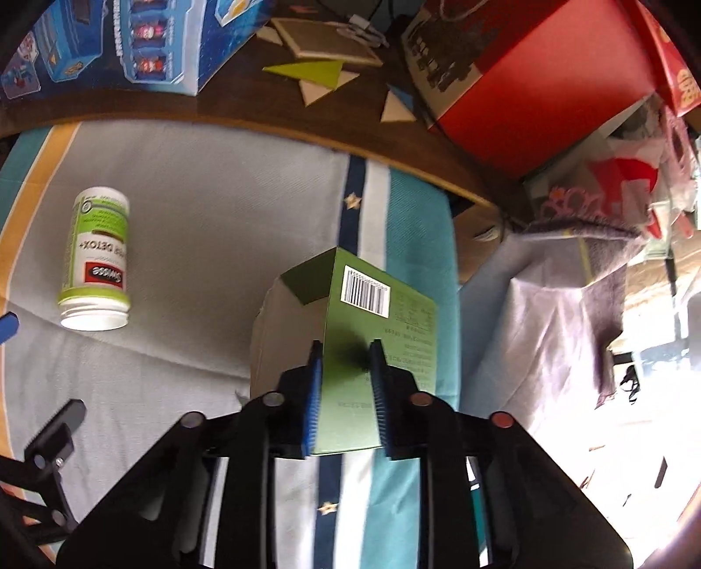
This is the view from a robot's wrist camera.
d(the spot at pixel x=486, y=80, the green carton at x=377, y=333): 0.30 m
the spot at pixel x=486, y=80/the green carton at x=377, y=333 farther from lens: the spot at pixel x=486, y=80
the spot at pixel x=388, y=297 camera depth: 0.14 m
